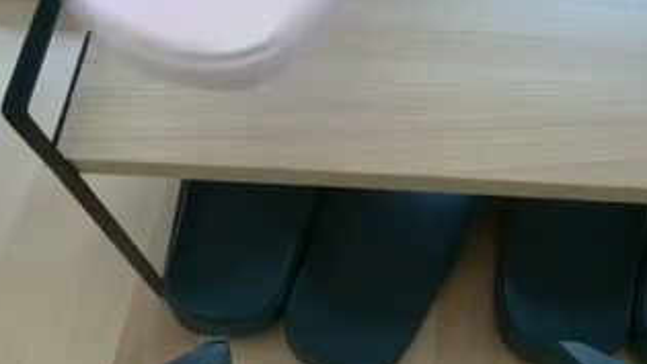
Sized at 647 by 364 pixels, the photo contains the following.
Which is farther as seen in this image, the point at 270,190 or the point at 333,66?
the point at 270,190

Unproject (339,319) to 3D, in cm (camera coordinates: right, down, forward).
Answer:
(0.9, 7.7, 36.5)

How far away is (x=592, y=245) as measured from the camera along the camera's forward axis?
382 millimetres

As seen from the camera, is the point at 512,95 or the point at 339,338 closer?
the point at 512,95

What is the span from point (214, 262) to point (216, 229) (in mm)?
22

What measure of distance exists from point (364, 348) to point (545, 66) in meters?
0.170

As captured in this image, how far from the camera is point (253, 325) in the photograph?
36.9 centimetres

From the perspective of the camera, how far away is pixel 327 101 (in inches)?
11.89

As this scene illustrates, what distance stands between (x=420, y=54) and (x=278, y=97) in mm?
69

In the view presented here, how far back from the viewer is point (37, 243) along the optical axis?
1.416 feet

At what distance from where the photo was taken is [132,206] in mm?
444

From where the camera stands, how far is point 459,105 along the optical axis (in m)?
0.298

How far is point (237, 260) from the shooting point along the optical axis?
384mm

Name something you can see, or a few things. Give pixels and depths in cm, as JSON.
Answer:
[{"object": "shelf", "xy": [535, 56], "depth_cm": 31.1}]

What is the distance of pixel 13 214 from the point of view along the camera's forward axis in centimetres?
44.4

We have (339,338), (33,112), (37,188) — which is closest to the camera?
(33,112)

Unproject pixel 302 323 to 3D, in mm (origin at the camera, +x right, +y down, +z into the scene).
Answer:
(-11, 79, 364)
